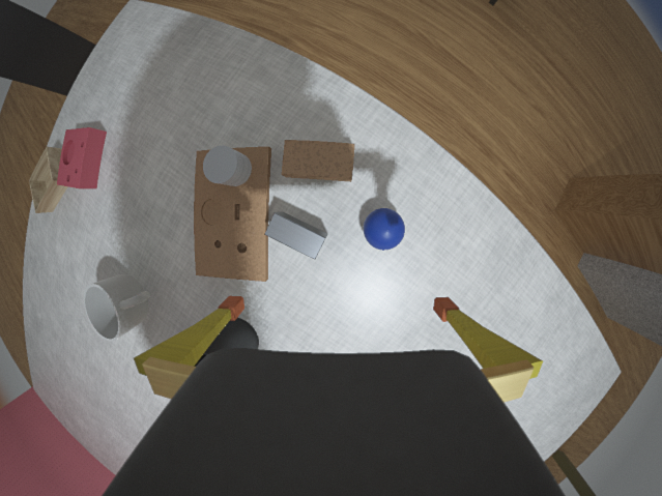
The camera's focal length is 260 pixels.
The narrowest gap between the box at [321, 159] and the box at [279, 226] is 1.4in.
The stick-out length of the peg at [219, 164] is 1.5in.
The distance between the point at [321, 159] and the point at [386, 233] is 3.5in.
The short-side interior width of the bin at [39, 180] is 2.5in.
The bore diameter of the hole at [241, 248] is 0.4in.
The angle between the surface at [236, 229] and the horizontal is 0°.
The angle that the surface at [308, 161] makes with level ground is 0°.
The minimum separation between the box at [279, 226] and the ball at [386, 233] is 1.3in.
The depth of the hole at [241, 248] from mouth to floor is 0.4in.
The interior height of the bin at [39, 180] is 1.5in.
